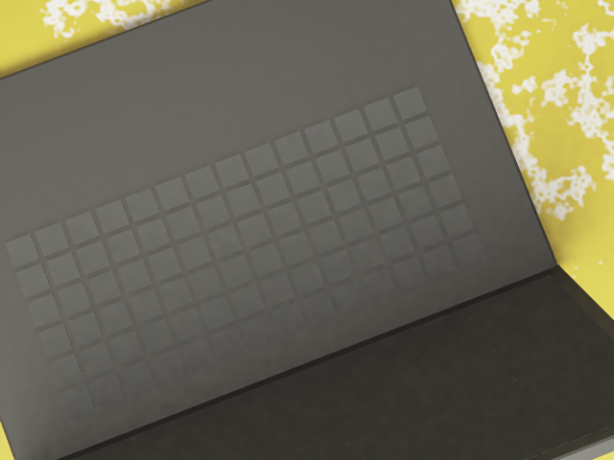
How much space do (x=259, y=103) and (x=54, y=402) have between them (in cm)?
21.5

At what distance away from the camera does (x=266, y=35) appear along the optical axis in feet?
2.945

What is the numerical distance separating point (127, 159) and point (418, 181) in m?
0.175

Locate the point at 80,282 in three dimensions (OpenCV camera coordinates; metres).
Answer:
(-0.134, 0.031, 0.883)

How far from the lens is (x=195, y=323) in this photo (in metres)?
0.879

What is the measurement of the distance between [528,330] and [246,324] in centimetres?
16.9

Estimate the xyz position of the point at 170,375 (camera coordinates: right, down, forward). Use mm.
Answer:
(-80, 85, 876)

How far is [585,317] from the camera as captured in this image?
0.806 m

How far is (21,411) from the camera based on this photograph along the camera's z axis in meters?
0.875

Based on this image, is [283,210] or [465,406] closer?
[465,406]

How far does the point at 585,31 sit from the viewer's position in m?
0.910

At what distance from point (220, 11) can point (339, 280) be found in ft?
0.584

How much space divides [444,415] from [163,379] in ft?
0.638

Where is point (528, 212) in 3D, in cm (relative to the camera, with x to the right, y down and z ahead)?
(13.2, -1.1, 88.7)

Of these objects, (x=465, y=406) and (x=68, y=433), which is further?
(x=68, y=433)

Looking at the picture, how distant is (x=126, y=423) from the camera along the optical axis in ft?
2.869

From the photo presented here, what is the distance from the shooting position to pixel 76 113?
35.15 inches

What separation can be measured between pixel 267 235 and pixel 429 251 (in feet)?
0.317

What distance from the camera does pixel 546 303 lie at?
840mm

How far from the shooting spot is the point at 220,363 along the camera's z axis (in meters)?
0.878

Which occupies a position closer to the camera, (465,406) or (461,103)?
(465,406)
